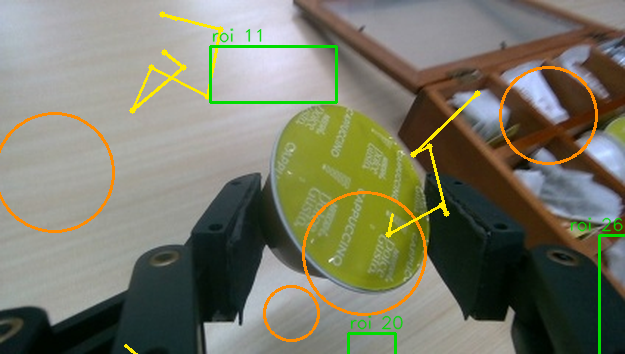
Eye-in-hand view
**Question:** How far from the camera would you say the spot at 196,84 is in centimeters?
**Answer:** 25.9

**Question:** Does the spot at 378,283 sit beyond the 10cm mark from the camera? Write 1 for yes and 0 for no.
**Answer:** 0

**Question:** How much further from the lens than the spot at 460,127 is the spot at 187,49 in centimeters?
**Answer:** 8.6

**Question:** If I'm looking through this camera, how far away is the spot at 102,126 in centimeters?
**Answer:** 22.3

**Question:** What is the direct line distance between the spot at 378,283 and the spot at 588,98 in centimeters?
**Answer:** 26.2

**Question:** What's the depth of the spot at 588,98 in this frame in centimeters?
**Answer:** 23.9

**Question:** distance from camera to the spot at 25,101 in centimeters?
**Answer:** 22.7

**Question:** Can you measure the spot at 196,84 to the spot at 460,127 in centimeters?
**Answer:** 20.1

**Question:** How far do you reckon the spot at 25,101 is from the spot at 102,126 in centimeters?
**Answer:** 6.0

